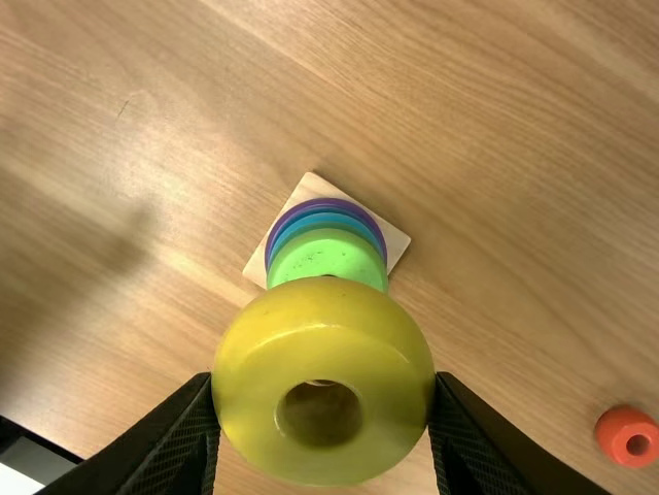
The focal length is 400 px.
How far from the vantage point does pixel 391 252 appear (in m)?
0.27

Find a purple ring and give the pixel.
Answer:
(271, 235)

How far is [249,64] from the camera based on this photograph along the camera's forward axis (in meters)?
0.27

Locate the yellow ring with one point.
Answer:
[324,371]

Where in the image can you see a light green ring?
(328, 256)

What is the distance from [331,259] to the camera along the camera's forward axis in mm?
166

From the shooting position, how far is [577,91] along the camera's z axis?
27.1 centimetres

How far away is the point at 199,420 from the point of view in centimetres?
8.3

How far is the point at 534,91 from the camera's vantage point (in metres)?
0.27

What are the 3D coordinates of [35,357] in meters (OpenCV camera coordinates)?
(-0.218, 0.082, 0.300)

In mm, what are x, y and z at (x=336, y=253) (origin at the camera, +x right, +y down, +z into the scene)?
(5, 2, 165)

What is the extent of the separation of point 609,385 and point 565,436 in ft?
0.17

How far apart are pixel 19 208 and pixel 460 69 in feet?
1.06

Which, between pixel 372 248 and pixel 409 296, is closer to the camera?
pixel 372 248

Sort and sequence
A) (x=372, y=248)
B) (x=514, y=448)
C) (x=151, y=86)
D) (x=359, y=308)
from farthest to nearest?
(x=151, y=86), (x=372, y=248), (x=359, y=308), (x=514, y=448)

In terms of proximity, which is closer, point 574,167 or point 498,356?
point 574,167

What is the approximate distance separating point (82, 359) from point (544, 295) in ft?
1.15

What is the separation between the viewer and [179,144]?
0.905ft

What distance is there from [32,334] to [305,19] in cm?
30.1

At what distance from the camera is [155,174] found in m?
0.28
